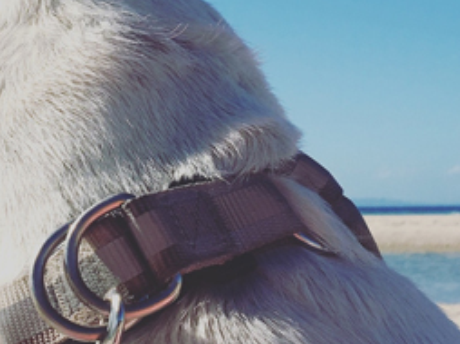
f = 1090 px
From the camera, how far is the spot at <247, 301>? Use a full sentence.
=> Along the camera's viewing axis, the spot at <247, 301> is 13.5 inches out.
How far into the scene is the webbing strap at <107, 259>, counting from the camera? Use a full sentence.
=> The webbing strap at <107, 259> appears at a camera distance of 13.2 inches.
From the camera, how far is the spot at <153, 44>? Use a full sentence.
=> The camera is separated from the spot at <153, 44> by 15.9 inches.
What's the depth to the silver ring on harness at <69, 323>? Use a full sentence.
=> The silver ring on harness at <69, 323> appears at a camera distance of 13.2 inches.
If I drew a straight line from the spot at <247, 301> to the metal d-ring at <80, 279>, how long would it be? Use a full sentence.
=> The spot at <247, 301> and the metal d-ring at <80, 279> sit about 2.1 inches from each other.
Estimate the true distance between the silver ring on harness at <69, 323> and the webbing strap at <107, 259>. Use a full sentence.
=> As the crow flies, the silver ring on harness at <69, 323> to the webbing strap at <107, 259> is 0.9 inches.
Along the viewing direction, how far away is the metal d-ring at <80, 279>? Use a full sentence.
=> By my estimate, the metal d-ring at <80, 279> is 13.2 inches from the camera.
